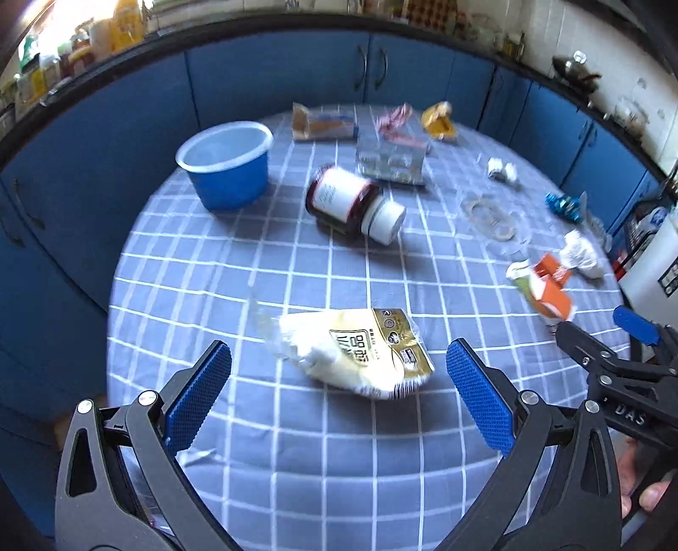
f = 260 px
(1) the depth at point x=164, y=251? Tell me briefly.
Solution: Roughly 19 cm.
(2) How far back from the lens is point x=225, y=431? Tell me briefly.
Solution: Somewhere near 12 cm.
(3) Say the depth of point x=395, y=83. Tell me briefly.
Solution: Depth: 53 cm.
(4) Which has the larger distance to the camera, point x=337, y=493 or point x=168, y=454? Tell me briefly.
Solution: Probably point x=337, y=493.
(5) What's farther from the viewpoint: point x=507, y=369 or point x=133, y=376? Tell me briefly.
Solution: Looks like point x=507, y=369.
